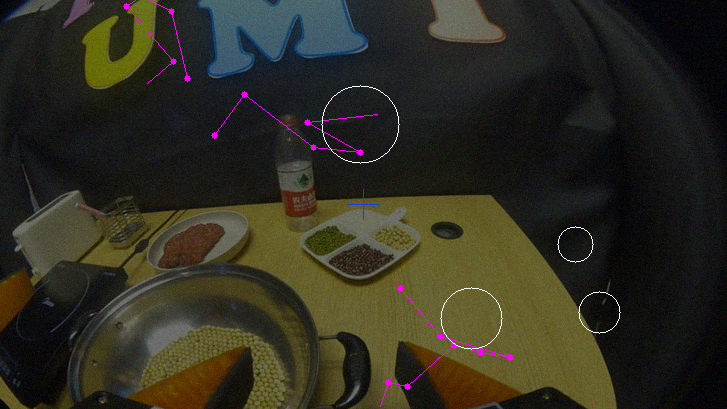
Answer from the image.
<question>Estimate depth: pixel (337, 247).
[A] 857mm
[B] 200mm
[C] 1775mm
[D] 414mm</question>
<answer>[D] 414mm</answer>
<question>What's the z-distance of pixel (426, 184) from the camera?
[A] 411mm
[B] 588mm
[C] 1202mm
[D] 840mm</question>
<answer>[B] 588mm</answer>
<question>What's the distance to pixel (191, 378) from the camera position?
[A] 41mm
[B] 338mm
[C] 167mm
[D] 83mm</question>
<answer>[D] 83mm</answer>
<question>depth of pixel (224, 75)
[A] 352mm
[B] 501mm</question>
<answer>[B] 501mm</answer>
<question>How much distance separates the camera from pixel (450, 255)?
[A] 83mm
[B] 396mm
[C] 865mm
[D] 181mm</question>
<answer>[B] 396mm</answer>
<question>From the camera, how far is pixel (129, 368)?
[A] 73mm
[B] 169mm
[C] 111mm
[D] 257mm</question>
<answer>[B] 169mm</answer>
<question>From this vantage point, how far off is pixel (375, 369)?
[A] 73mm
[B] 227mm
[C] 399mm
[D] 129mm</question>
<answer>[B] 227mm</answer>
